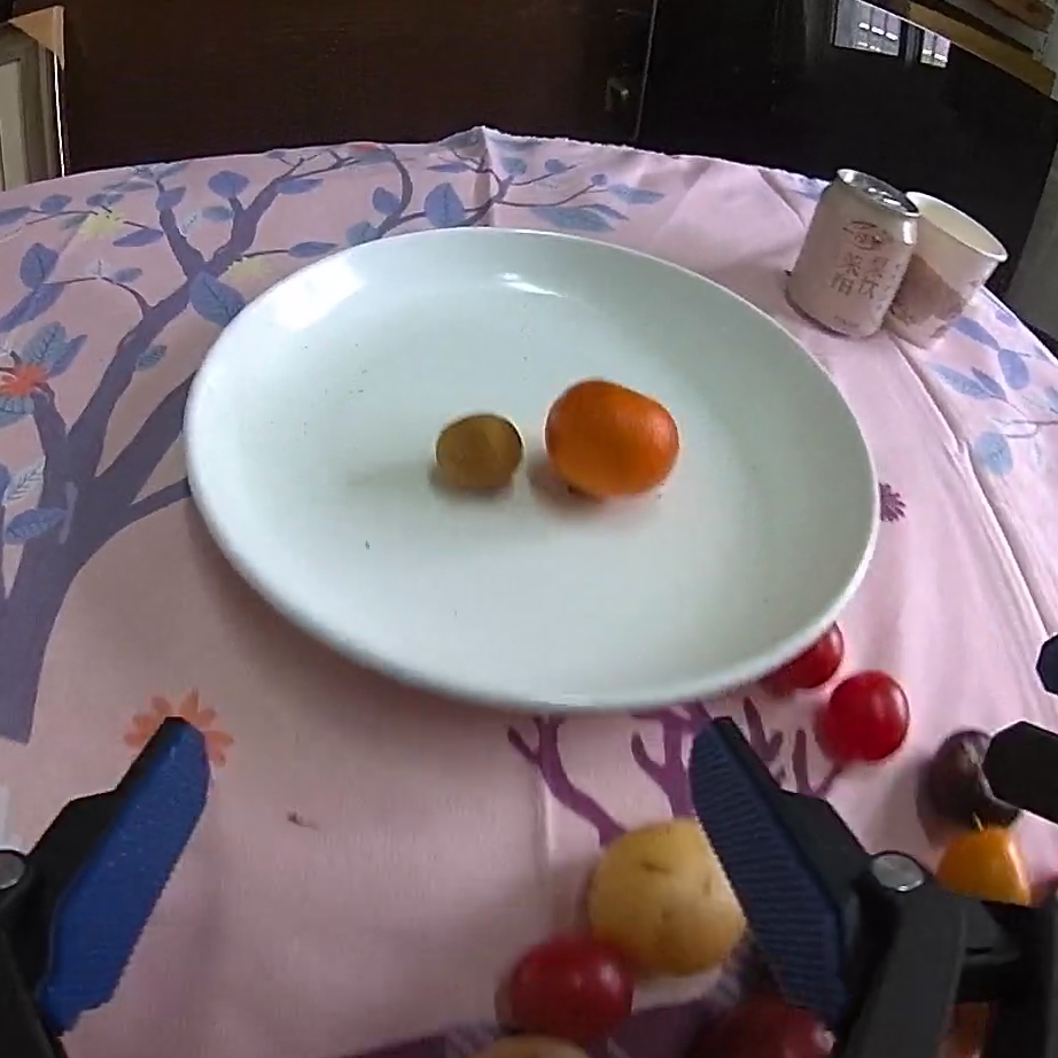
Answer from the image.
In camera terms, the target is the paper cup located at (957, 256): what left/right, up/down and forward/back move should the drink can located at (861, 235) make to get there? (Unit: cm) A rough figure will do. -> right: 7cm, down: 0cm, back: 1cm
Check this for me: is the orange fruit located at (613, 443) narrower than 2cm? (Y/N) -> N
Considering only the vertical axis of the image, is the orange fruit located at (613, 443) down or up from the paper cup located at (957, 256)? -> down
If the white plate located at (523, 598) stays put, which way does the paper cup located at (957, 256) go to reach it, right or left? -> left
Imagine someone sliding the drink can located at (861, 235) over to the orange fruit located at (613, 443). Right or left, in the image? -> left
